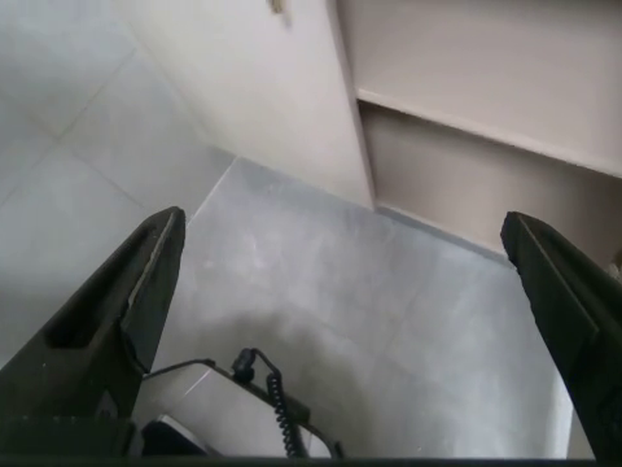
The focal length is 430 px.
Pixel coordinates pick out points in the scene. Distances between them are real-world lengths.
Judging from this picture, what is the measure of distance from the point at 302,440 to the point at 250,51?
50.9 cm

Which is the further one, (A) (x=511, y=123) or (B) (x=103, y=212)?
(B) (x=103, y=212)

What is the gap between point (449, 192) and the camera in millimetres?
763

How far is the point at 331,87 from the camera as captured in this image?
554mm

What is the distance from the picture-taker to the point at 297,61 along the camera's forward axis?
0.540 meters

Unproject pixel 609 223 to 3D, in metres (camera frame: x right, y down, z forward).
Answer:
(0.470, -0.015, 0.662)

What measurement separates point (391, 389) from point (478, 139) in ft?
1.608

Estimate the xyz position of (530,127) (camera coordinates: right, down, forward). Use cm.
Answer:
(25.0, -12.0, 48.0)

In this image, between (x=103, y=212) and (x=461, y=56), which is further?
(x=103, y=212)

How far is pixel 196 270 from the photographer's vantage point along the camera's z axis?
1001mm

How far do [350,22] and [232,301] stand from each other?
0.608m

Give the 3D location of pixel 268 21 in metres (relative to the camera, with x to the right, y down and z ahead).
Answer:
(-0.050, -0.249, 0.500)

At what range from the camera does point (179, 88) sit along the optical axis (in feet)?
2.644

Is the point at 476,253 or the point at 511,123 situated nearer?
the point at 511,123

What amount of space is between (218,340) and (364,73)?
2.054 ft

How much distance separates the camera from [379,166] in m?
0.818

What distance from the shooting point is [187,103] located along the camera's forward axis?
0.853 m

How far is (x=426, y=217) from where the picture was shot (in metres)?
0.761

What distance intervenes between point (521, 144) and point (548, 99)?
6.7 cm

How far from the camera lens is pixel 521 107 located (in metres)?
0.495

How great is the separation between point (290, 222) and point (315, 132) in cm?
34.1
